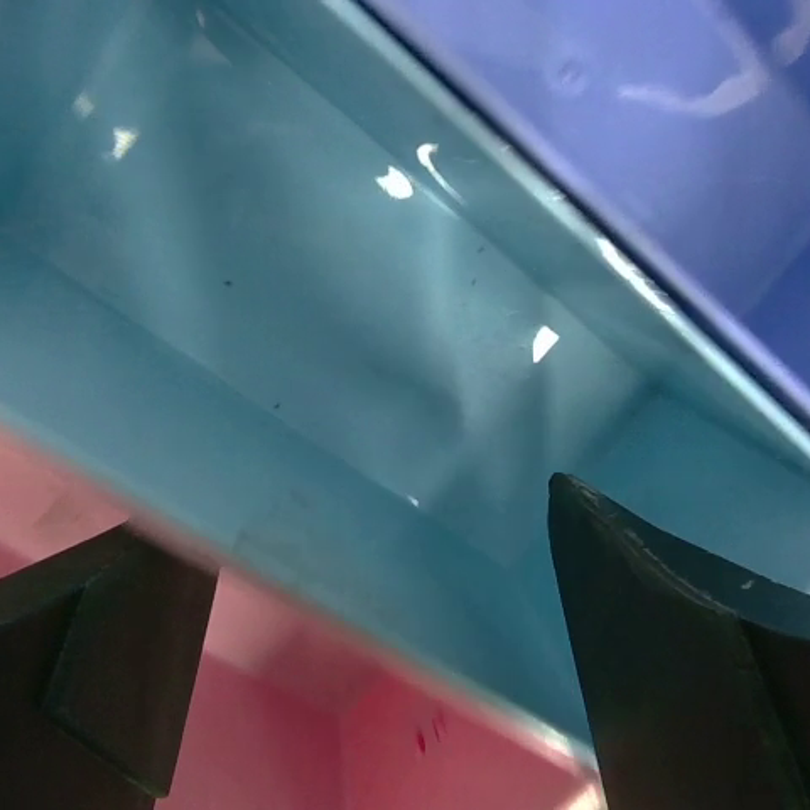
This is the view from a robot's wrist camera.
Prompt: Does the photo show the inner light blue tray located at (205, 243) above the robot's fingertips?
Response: Yes.

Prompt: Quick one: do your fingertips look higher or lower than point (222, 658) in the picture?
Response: In the picture, the fingertips appear higher than point (222, 658).

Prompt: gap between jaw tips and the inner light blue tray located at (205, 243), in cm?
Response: 7.0 cm from the fingertips.

